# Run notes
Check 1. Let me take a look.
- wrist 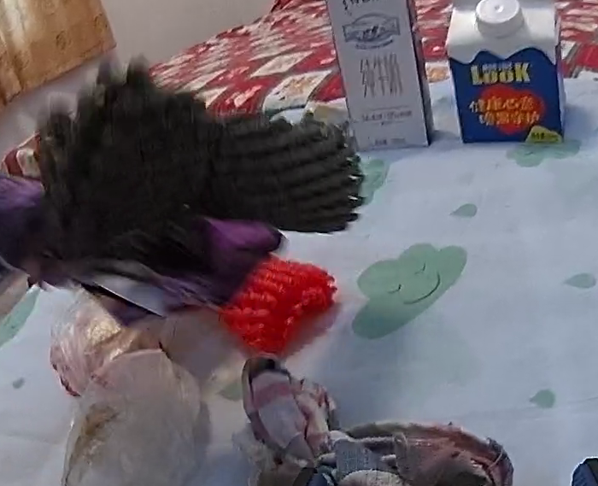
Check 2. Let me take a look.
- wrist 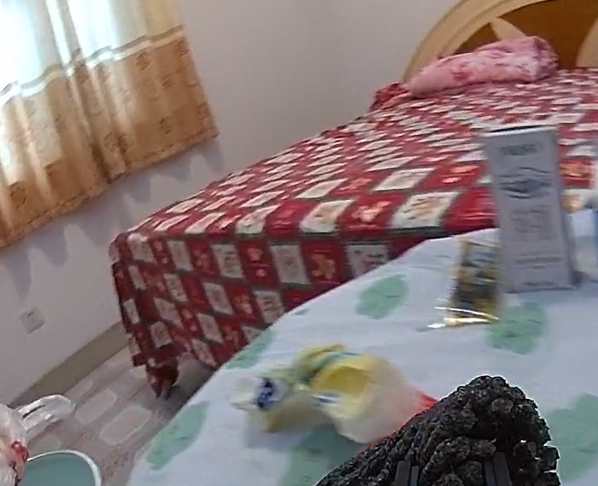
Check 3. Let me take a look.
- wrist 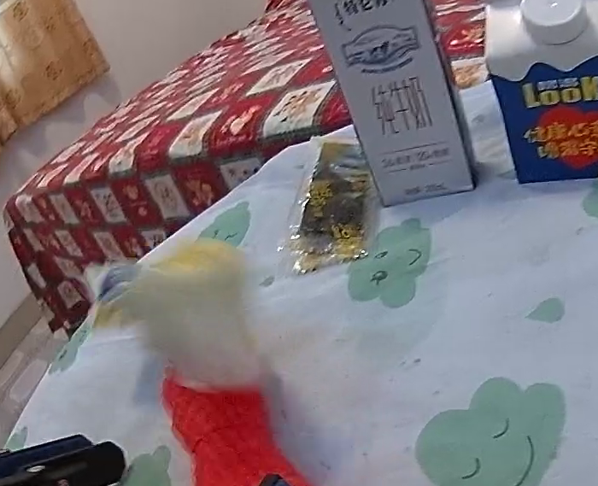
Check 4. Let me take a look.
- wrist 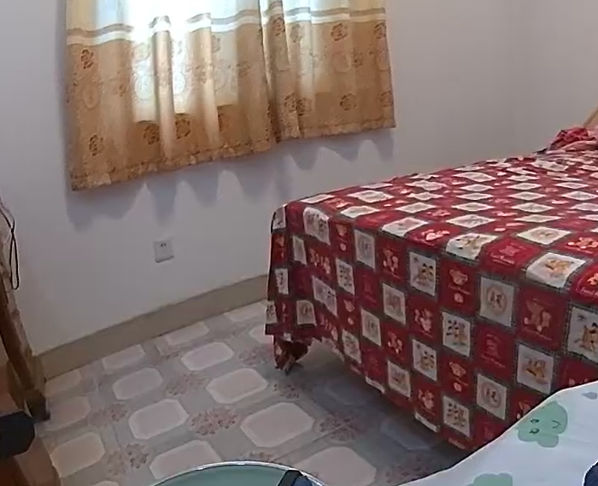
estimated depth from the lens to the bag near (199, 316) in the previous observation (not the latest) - 7.5 inches
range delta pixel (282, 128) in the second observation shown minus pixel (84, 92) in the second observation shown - 33.6 inches
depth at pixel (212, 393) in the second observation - 15.5 inches
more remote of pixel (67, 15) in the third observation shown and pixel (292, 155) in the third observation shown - Pixel (67, 15) in the third observation shown
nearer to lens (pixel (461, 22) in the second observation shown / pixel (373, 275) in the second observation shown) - Pixel (373, 275) in the second observation shown
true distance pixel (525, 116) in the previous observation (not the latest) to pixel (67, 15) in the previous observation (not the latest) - 98.2 inches
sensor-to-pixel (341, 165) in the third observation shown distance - 12.8 inches
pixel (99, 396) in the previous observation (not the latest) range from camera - 10.4 inches
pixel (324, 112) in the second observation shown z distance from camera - 126.7 inches
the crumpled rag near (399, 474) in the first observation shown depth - 4.5 inches
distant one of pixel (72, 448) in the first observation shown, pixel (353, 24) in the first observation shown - Pixel (353, 24) in the first observation shown
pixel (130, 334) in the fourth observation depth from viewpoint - 86.7 inches
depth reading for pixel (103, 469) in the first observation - 6.2 inches
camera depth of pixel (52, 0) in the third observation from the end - 79.6 inches
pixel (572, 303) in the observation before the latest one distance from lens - 7.1 inches
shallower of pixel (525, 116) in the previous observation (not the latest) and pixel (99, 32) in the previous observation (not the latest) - Pixel (525, 116) in the previous observation (not the latest)
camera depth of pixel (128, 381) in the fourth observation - 74.1 inches
